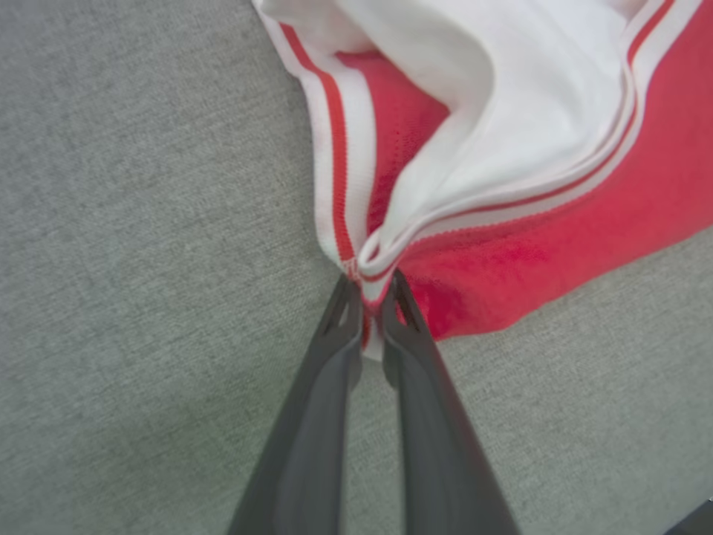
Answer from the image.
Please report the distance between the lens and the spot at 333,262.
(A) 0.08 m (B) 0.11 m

B

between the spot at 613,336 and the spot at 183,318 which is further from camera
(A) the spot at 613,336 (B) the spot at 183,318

A

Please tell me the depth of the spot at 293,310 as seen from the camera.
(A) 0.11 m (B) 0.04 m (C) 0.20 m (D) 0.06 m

A

